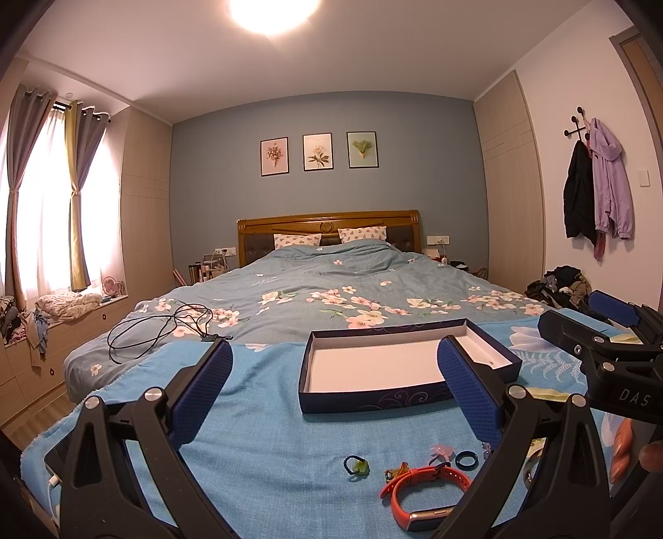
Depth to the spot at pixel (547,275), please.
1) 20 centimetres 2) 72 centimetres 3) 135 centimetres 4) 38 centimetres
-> 3
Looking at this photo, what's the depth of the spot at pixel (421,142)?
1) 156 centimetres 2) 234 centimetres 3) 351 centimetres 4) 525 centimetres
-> 2
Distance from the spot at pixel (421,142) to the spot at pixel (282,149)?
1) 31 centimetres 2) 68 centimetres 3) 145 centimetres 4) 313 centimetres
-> 3
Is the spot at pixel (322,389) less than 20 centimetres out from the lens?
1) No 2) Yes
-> 1
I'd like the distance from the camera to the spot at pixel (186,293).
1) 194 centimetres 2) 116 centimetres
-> 2
